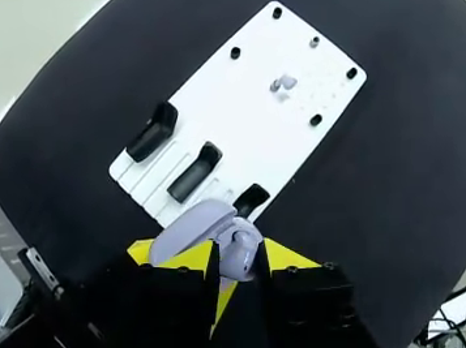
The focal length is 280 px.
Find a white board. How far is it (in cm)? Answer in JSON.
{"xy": [230, 107], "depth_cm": 30.4}
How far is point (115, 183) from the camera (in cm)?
28.5
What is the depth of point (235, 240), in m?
0.128
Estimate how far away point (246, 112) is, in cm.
30.4
